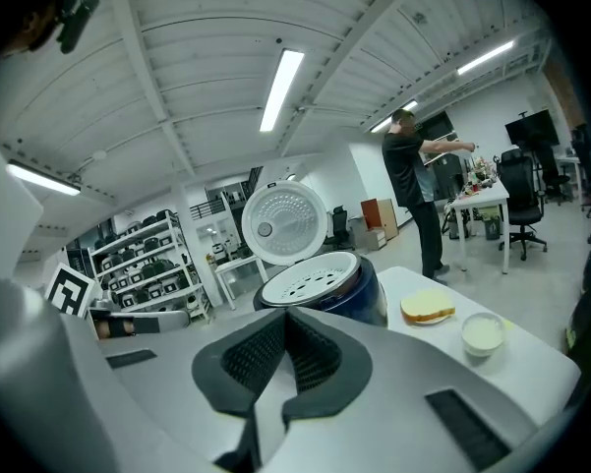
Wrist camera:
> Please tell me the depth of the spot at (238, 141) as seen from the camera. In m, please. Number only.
2.380
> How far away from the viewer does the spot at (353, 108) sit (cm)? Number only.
234.0
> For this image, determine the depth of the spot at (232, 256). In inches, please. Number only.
185.9
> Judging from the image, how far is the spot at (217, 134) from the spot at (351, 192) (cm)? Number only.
300.3
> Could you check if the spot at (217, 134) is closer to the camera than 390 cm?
yes
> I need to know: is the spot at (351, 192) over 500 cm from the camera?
no
